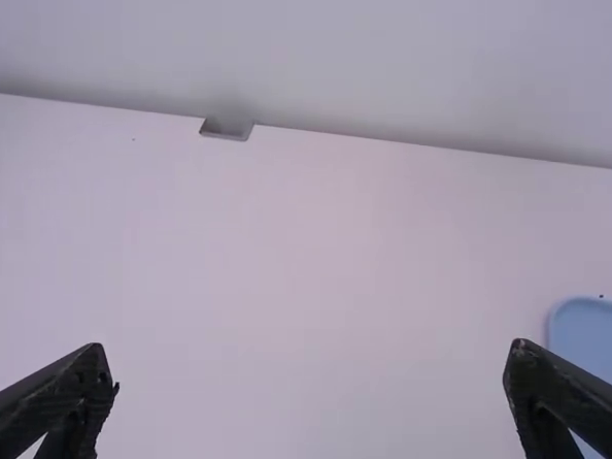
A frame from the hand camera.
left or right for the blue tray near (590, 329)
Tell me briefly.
The blue tray? right.
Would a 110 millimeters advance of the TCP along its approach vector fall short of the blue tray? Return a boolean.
True
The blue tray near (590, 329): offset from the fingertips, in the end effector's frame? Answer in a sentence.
Move 243 millimeters to the right, 164 millimeters down and 197 millimeters forward.
